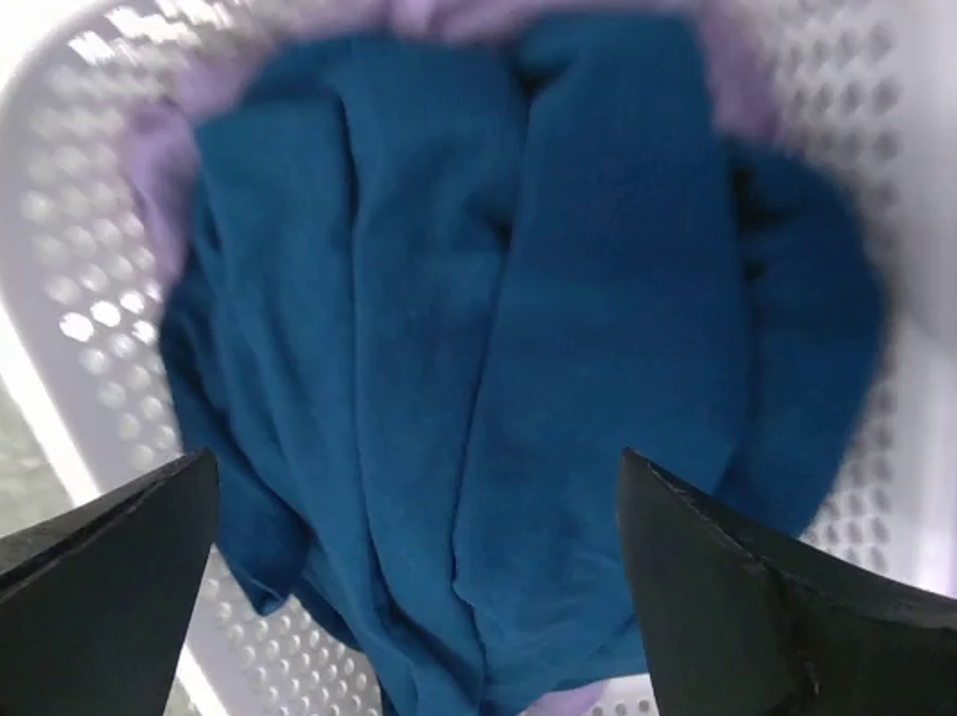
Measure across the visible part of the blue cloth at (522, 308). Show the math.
Actual span ≈ 20.1 cm
Endpoints: (230, 563), (720, 136)
Span in pixels = √((720 - 230)² + (563 - 136)²) = 650 px
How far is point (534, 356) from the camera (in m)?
0.19
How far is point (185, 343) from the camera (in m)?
0.23
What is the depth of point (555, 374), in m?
0.19
